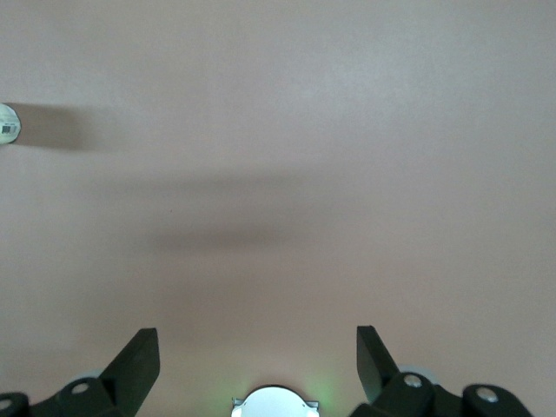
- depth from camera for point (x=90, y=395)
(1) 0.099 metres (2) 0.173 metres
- 1
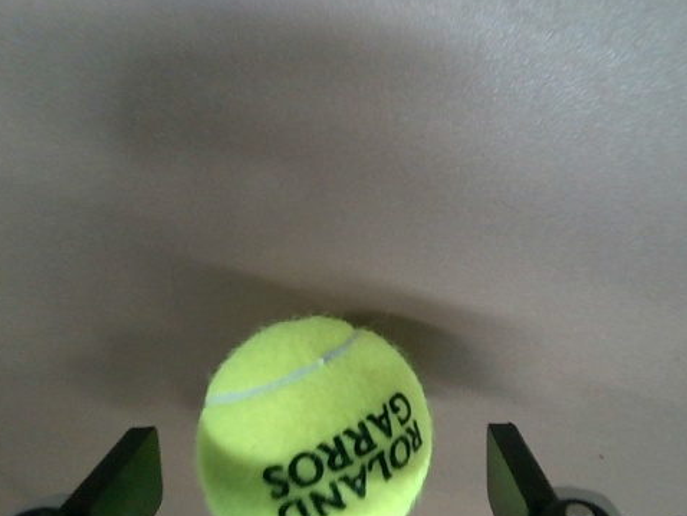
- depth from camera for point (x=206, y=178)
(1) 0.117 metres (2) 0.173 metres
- 2
